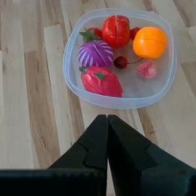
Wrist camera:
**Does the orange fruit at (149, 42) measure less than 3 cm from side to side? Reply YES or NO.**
NO.

